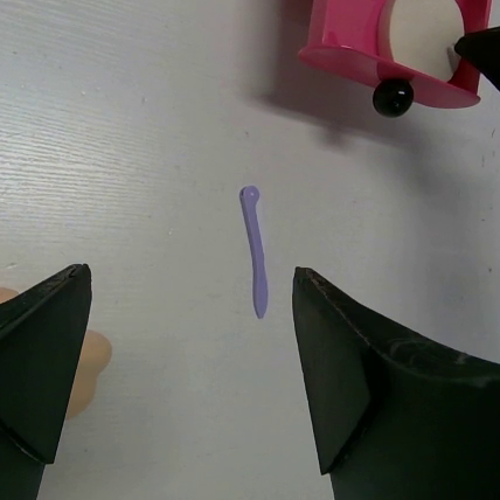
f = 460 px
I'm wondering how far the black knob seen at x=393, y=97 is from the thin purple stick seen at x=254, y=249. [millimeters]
Best guess: 159 mm.

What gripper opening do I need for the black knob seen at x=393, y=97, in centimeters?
3.0 cm

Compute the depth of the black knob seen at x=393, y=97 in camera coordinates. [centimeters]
35.1 cm.

